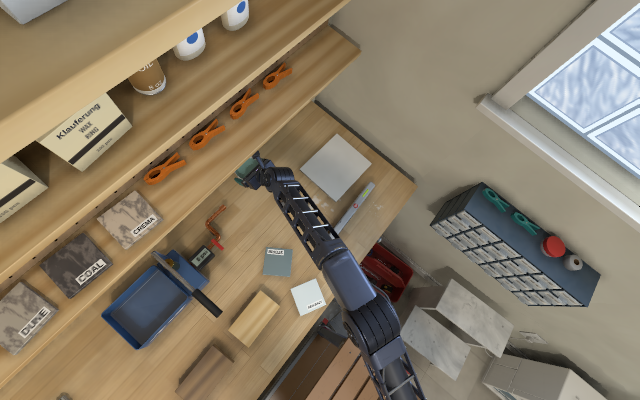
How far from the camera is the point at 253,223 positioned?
1151mm

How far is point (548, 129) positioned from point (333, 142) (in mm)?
736

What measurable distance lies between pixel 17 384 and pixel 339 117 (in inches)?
56.79

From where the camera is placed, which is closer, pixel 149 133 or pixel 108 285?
pixel 149 133

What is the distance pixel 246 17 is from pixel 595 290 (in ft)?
4.840

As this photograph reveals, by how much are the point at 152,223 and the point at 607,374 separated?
7.041ft

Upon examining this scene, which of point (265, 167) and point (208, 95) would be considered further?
point (265, 167)

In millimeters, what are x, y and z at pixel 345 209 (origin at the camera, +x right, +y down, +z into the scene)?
(103, 38, 1226)

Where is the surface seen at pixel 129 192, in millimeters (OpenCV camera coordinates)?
(-455, -18, 727)

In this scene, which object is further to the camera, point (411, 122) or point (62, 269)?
point (411, 122)

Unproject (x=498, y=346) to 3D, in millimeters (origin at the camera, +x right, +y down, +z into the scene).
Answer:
(908, 746, 1549)

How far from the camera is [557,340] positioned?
1587 mm

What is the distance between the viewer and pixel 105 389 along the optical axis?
0.924m

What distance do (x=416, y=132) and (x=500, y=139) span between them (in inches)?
11.64

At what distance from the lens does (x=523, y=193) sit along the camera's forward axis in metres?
1.034

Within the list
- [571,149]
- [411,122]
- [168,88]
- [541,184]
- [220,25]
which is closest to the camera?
[168,88]

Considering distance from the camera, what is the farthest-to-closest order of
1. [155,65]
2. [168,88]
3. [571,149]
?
[571,149], [168,88], [155,65]

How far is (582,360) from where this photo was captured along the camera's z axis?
1.569m

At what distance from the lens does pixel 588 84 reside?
0.753 m

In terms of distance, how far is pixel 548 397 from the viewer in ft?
4.959

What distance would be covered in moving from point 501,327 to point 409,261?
64.0cm

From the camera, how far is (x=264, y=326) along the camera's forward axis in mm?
1012

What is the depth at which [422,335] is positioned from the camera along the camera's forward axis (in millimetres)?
1752
